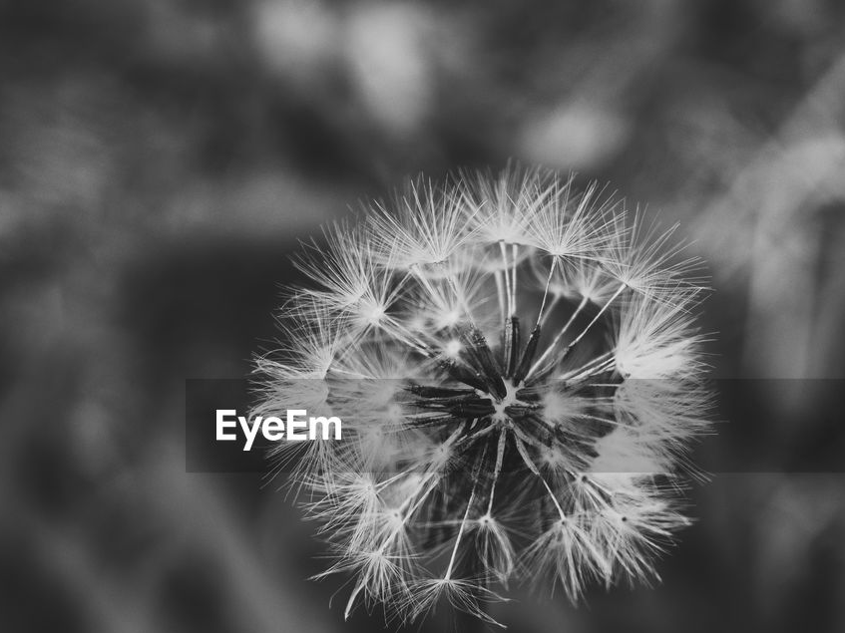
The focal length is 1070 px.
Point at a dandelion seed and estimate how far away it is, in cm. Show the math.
Pixel: (490, 391)
Opposite edges: (390, 613), (586, 191)
Span in pixels = √((586 − 390)² + (613 − 191)²) = 465 px
Real span ≈ 4.3 cm
Distance = focal length × real span ÷ span in pixels = 1070 × 4.3 ÷ 465 = 9.9 cm
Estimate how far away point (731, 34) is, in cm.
12.8
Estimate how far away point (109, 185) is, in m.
0.133
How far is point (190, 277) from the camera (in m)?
0.129
